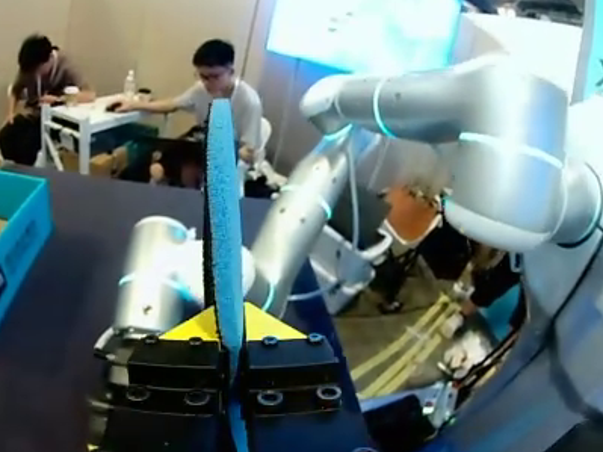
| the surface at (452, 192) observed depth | 29 centimeters |
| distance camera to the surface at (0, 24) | 108 centimeters |
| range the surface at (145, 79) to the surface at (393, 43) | 169 centimeters |
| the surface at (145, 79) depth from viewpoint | 191 centimeters |
